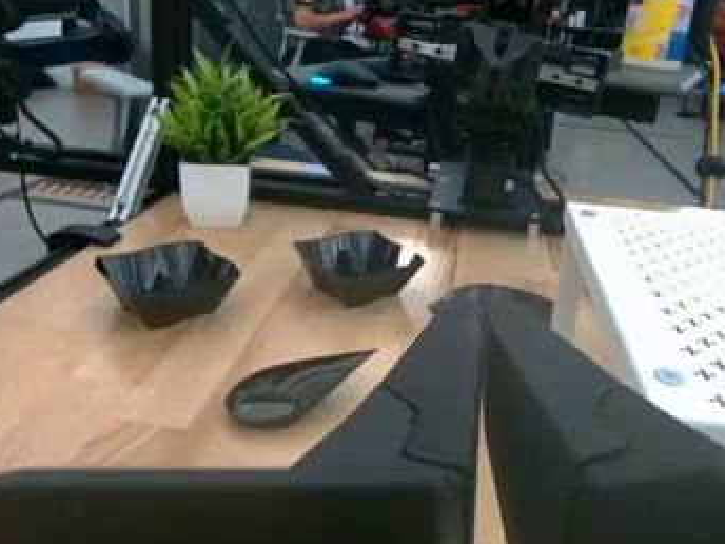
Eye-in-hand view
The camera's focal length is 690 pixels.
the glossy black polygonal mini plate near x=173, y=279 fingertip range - 44.0 centimetres.
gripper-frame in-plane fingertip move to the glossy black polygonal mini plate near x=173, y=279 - Left: 19.1 centimetres / down: 17.0 centimetres.
